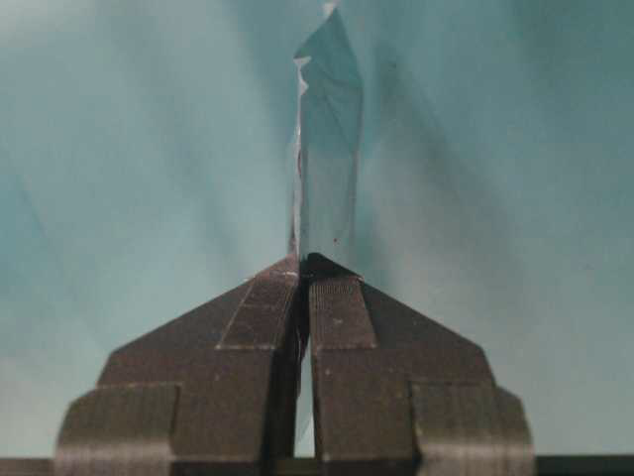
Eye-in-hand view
lens-to-spot at pixel 16,228 distance - 14.6 inches
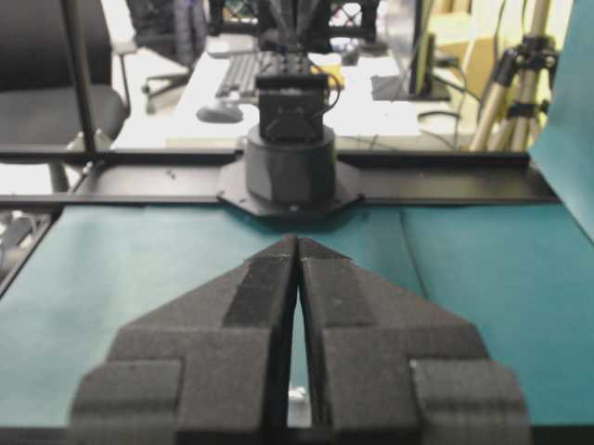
lens-to-spot at pixel 368,118 distance - 50.8 inches
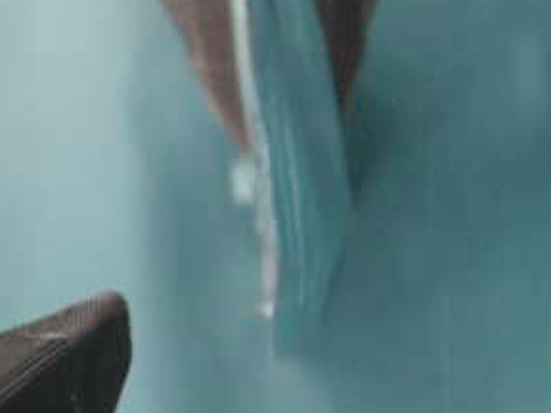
lens-to-spot at pixel 383,155 distance - 15.9 inches
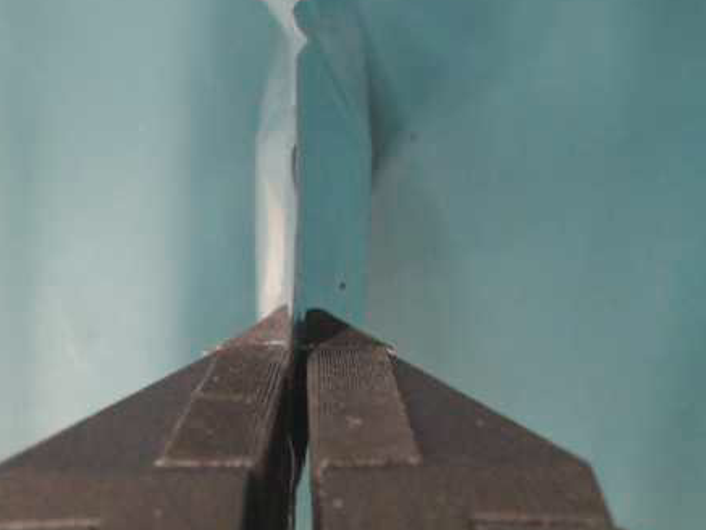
lens-to-spot at pixel 259,25 distance - 11.5 inches
